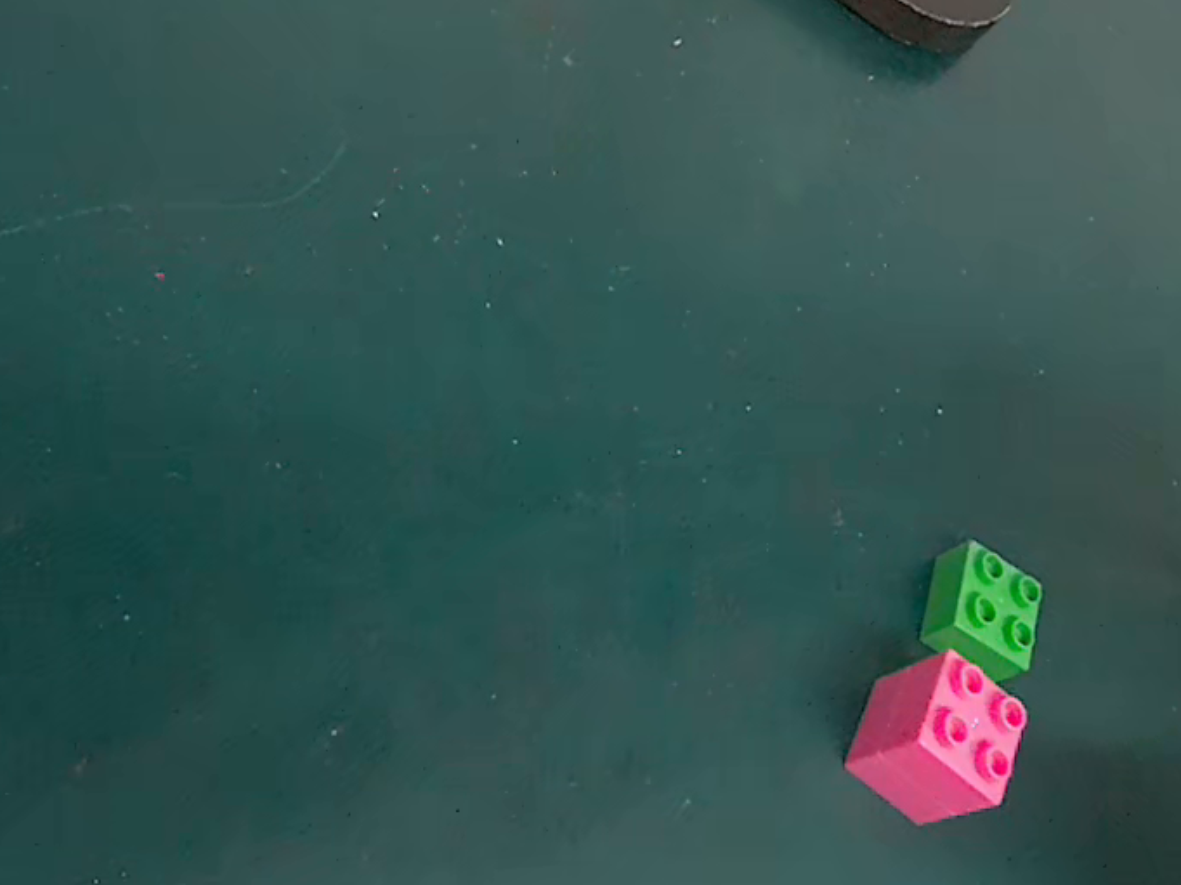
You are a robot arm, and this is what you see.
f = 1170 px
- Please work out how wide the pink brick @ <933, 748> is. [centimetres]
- 5 centimetres
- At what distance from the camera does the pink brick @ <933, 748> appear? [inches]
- 13 inches
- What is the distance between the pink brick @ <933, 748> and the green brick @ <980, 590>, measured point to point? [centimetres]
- 7 centimetres
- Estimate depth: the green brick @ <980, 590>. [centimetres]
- 38 centimetres
